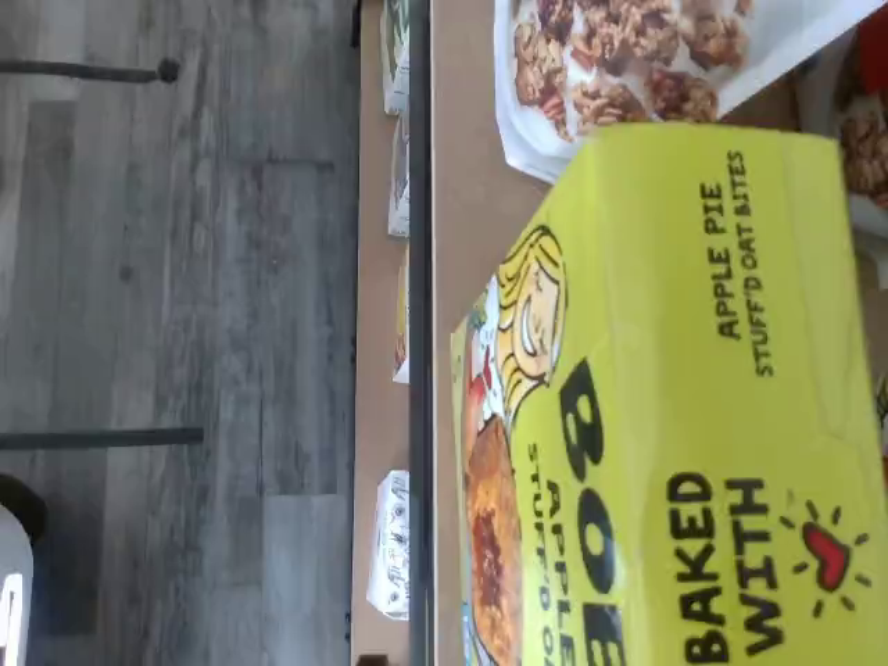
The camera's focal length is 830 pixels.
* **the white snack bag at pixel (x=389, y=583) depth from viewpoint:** 725 millimeters.
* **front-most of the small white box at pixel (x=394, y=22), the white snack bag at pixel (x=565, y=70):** The white snack bag.
